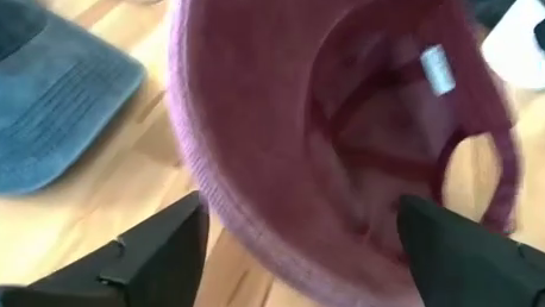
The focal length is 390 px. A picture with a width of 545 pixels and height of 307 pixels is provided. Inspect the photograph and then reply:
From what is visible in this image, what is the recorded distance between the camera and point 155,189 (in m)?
0.27

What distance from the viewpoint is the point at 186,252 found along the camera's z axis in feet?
0.28

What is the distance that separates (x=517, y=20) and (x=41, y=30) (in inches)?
17.84

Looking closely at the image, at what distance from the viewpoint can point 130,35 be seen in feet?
1.15

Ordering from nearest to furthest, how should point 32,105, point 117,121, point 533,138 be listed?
point 32,105 → point 117,121 → point 533,138

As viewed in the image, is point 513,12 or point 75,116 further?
point 513,12

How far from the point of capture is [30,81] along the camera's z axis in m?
0.24

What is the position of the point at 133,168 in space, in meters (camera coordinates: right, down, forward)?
(-0.099, 0.011, 0.277)

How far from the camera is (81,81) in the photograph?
0.839 feet

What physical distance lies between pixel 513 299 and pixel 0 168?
10.72 inches

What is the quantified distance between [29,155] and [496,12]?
20.83 inches

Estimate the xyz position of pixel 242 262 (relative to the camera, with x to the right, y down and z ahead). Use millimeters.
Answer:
(-20, 72, 257)

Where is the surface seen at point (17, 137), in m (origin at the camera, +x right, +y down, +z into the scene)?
(-0.157, -0.010, 0.238)

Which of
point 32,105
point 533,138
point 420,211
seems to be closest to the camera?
point 420,211

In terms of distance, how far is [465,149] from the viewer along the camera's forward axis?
0.37m

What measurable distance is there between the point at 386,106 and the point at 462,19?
0.148 feet

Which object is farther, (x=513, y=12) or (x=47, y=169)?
(x=513, y=12)

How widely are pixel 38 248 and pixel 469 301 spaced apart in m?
0.24

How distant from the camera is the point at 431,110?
163mm

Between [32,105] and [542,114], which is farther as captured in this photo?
[542,114]

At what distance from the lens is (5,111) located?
0.775ft

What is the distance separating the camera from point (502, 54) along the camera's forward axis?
16.89 inches

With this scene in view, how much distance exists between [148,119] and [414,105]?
21.0 cm
